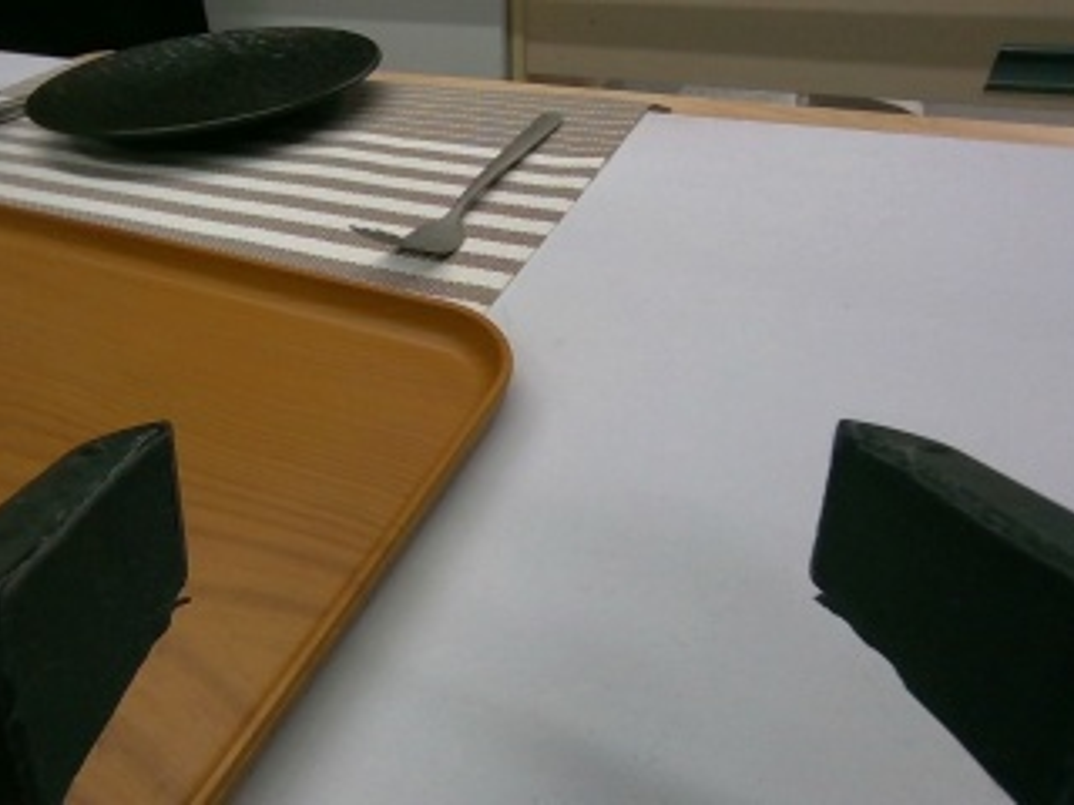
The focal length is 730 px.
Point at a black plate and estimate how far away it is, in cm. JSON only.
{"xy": [192, 85], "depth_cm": 46.4}
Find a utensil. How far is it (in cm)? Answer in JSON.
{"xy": [437, 236], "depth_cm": 29.5}
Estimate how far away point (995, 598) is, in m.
0.070
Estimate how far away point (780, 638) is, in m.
0.149
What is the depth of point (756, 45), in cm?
125.2
